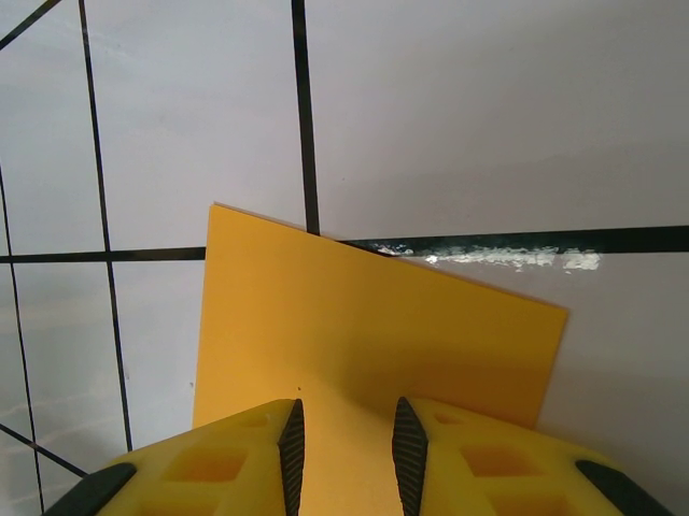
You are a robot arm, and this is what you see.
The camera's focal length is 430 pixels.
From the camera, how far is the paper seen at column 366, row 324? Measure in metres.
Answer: Approx. 0.096 m.
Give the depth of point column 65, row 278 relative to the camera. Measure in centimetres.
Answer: Approx. 18.3 cm.
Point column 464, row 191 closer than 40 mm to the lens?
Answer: Nope.
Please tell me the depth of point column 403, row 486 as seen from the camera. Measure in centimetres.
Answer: Approx. 9.4 cm.
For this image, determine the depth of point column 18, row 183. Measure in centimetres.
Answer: Approx. 20.1 cm.
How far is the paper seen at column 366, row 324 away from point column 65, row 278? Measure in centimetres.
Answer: Approx. 15.3 cm.
